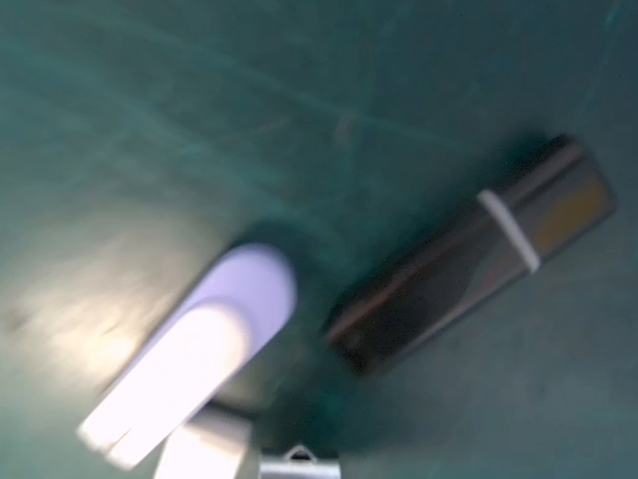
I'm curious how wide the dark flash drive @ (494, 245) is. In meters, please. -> 0.016 meters
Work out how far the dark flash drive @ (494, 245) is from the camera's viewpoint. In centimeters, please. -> 8.0 centimeters
